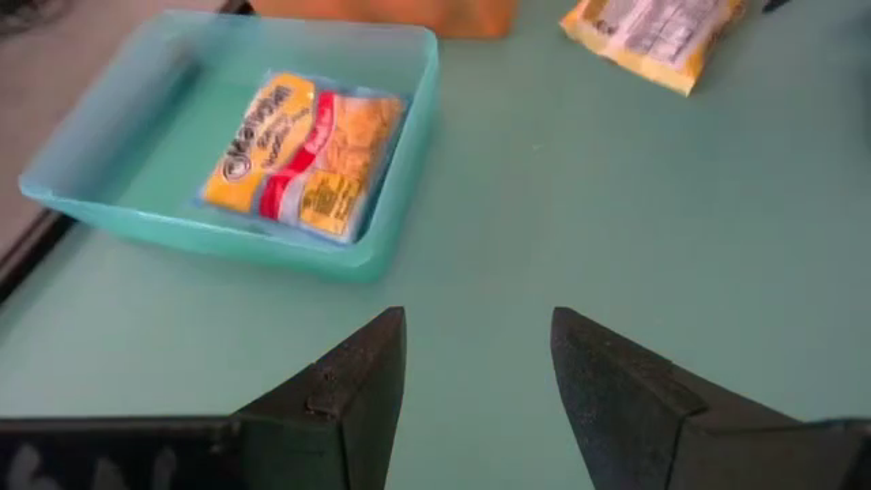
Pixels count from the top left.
Tell me the name of whichever is farther from the gripper's fingertips, the teal bin near (119,170) or the multicoloured pack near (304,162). Answer: teal bin
Tell me the move, in the camera's own directions (left/right, up/down, forward/back), that brings the teal bin near (119,170) to where the packet near (655,36) is. Give it in cm. Roughly is fine. Answer: right: 44 / up: 11 / forward: 0
